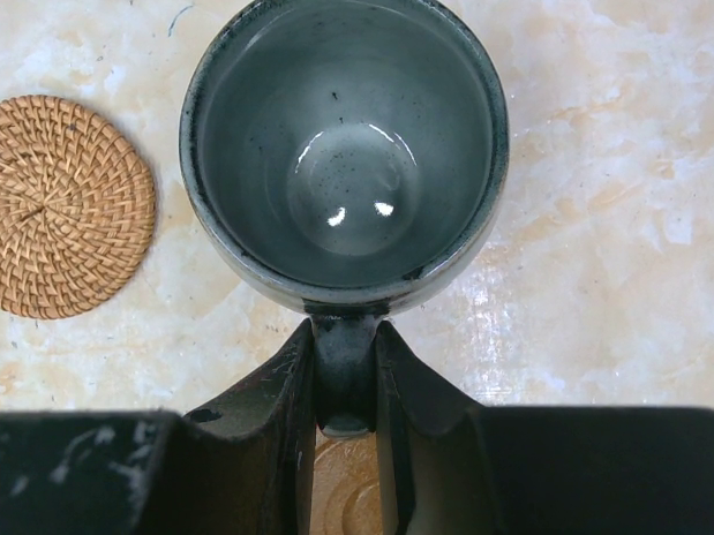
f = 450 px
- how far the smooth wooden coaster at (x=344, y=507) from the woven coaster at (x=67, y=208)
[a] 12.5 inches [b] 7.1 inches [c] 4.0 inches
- [b]
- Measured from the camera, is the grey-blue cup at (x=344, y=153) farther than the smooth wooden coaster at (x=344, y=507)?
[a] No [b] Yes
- [a]
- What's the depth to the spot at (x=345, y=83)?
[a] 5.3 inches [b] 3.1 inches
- [a]
